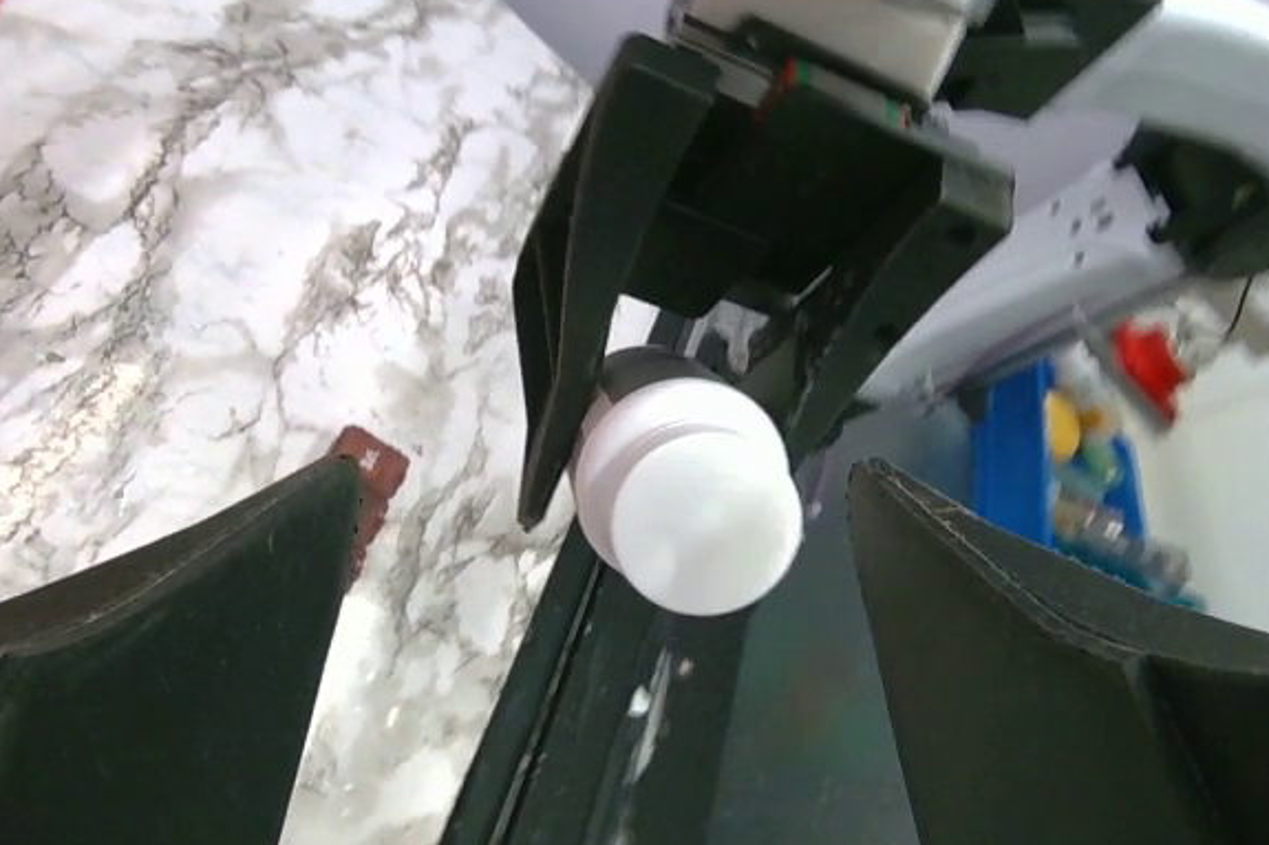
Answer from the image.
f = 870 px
For a 4.2 cm opening, is the white bottle located at (687, 499) narrow enough? Return a boolean.
false
